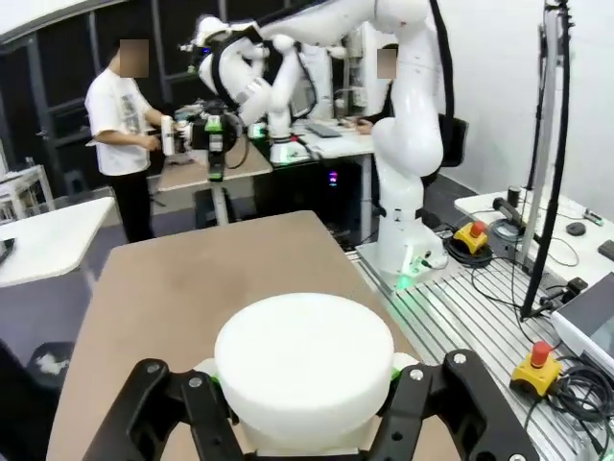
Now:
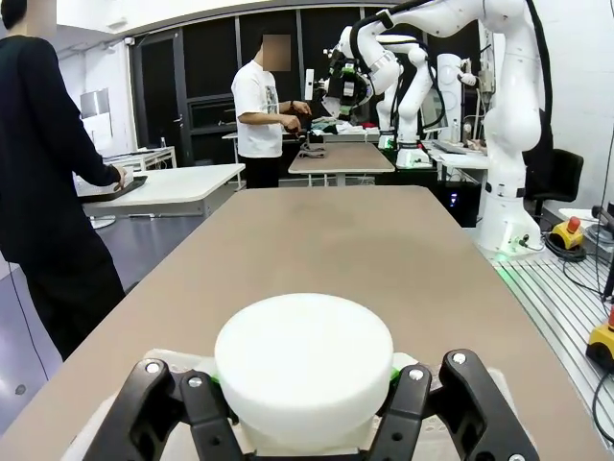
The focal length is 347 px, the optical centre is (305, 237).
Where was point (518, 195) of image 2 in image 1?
[416, 216]
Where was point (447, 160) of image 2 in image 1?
[324, 149]
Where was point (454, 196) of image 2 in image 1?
[333, 175]
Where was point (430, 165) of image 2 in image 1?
[307, 157]
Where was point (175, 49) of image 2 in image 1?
[30, 57]
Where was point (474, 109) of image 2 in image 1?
[342, 78]
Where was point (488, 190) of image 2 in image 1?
[383, 214]
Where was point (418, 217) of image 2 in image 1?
[315, 270]
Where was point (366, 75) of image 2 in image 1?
[234, 111]
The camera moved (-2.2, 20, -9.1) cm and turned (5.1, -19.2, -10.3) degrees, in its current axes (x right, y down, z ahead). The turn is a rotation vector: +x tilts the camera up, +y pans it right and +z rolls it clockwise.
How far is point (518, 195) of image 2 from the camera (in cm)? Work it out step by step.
Same point in image 1: (416, 216)
Lens distortion: too large to triangulate
Depth by eye ≈ 80.2 cm
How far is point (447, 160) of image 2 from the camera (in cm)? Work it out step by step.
Same point in image 1: (324, 149)
Lens distortion: too large to triangulate
Depth by eye ≈ 186.6 cm
